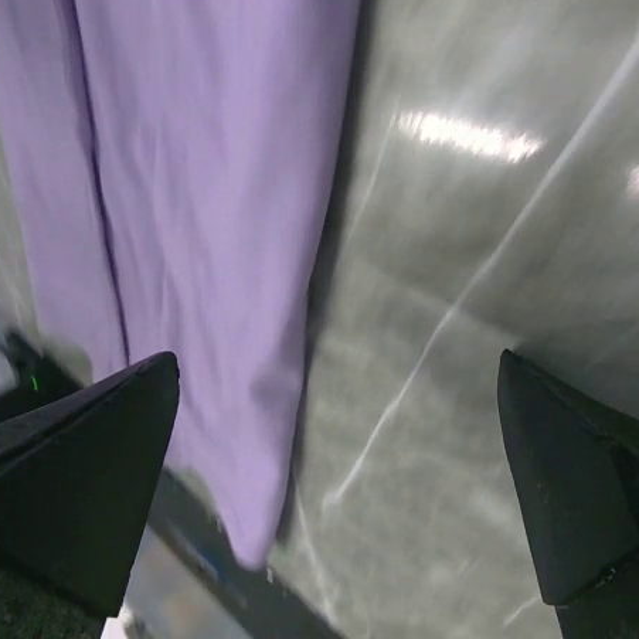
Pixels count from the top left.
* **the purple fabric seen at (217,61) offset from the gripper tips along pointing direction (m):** 0.079
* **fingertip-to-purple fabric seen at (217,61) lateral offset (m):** left: 0.037
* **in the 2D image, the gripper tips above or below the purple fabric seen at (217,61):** below
